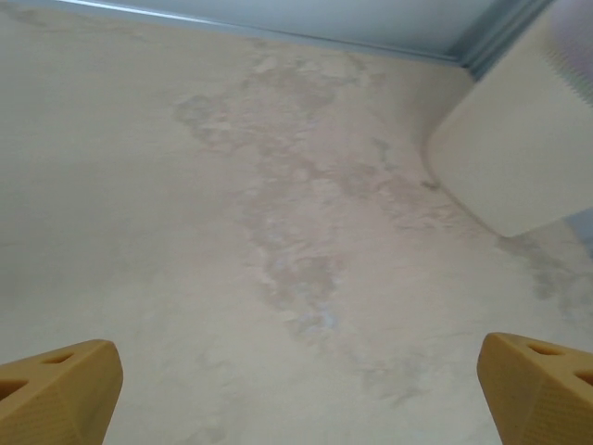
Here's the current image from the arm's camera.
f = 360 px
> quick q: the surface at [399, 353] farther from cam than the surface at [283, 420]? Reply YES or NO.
YES.
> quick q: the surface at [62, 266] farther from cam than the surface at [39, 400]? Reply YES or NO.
YES.
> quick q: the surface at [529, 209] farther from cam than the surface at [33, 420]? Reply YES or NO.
YES.
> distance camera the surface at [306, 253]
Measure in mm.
379 millimetres.
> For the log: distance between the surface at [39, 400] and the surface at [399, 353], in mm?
357 millimetres.
